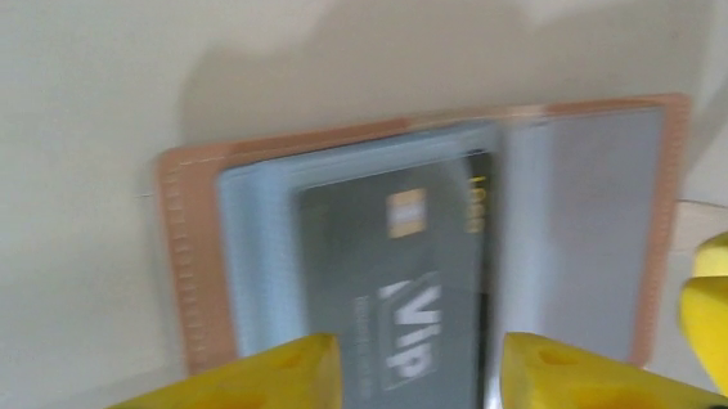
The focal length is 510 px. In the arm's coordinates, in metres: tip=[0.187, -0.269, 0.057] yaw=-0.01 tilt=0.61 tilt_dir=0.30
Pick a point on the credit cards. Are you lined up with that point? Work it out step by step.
Credit cards: pixel (386, 295)
Going straight down, the gripper lands at: (351, 294)
Gap right in the image ~ 0.009 m
Gap up in the image ~ -0.003 m
Image right, in the arm's axes = (cos(yaw), sin(yaw)) = (cos(-0.01), sin(-0.01)) = (1.000, -0.010)
Image up, in the arm's axes = (-sin(yaw), cos(yaw)) = (0.010, 1.000)
Move = gap right * image right + gap up * image up = 0.009 * (1.000, -0.010) + (-0.003) * (0.010, 1.000) = (0.009, -0.003) m
New position = tip + move = (0.187, -0.269) + (0.009, -0.003) = (0.196, -0.272) m
Distance to move = sqrt(0.009**2 + (-0.003)**2) = 0.009 m
Lined up (within 0.02 m)? 0.009 < 0.02, so yes
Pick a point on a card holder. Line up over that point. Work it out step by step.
Card holder: pixel (192, 236)
Going straight down, the gripper lands at: (351, 294)
Gap right in the image ~ -0.030 m
Gap up in the image ~ 0.019 m
Image right, in the arm's axes = (cos(yaw), sin(yaw)) = (cos(-0.01), sin(-0.01)) = (1.000, -0.010)
Image up, in the arm's axes = (-sin(yaw), cos(yaw)) = (0.010, 1.000)
Move = gap right * image right + gap up * image up = -0.030 * (1.000, -0.010) + 0.019 * (0.010, 1.000) = (-0.030, 0.019) m
New position = tip + move = (0.187, -0.269) + (-0.030, 0.019) = (0.157, -0.250) m
Distance to move = sqrt((-0.030)**2 + 0.019**2) = 0.036 m
Lined up already (within 0.02 m)? 0.036 >= 0.02, so no
